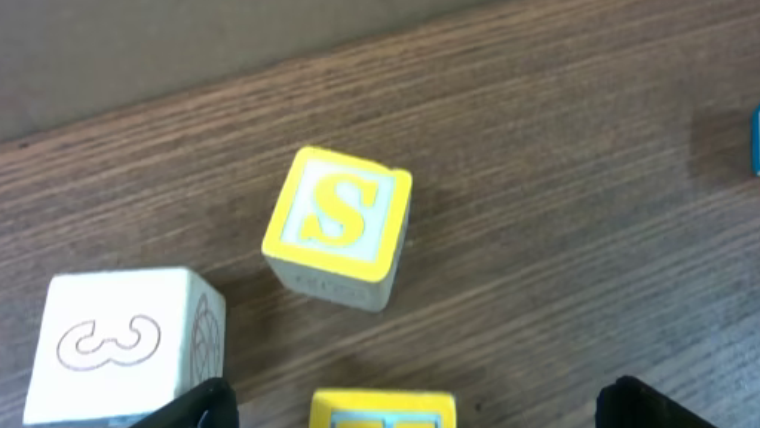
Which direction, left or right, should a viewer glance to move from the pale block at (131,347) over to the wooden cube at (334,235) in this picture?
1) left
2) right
2
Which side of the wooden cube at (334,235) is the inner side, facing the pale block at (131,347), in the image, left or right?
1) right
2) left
2
